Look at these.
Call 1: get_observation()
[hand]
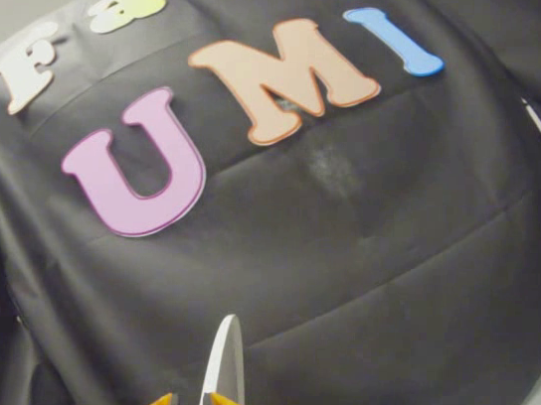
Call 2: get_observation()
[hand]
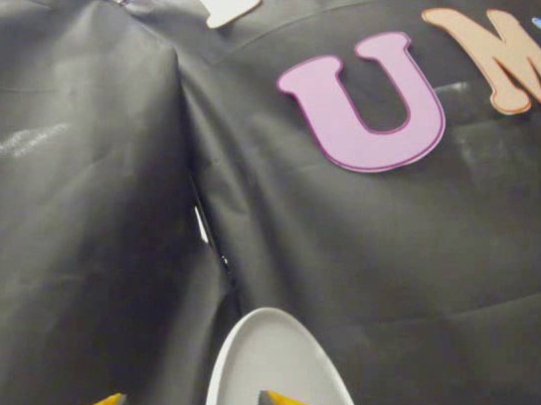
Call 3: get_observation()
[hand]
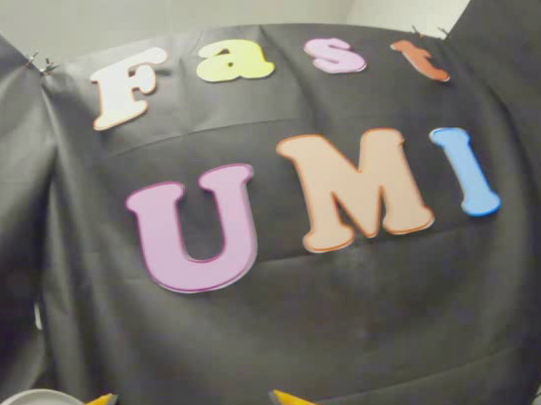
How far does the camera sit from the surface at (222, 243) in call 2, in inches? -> Roughly 23.4 inches.
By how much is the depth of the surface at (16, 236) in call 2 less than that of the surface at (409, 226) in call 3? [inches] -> 16.1 inches.
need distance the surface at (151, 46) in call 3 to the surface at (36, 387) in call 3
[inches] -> Roughly 53.8 inches.
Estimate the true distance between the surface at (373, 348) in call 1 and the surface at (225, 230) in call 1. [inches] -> Roughly 14.7 inches.
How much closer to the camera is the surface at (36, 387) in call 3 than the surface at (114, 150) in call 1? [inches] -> 10.1 inches.
